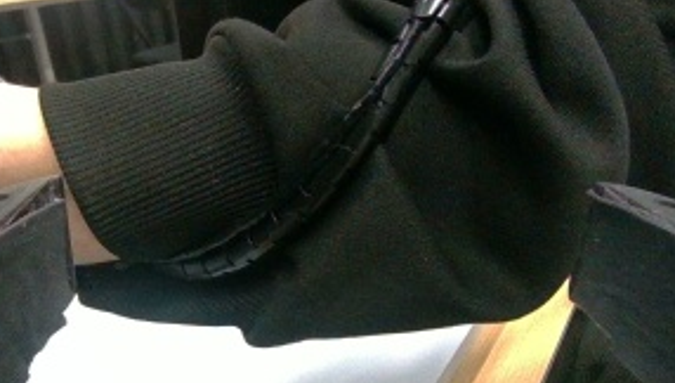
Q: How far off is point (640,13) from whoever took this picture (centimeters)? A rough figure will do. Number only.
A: 17
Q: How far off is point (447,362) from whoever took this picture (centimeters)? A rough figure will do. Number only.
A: 30
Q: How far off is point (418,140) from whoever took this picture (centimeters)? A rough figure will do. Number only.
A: 16
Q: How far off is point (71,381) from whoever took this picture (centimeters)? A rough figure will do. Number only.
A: 27
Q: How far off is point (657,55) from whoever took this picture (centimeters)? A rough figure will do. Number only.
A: 17
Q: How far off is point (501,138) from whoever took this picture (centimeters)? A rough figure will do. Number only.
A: 16
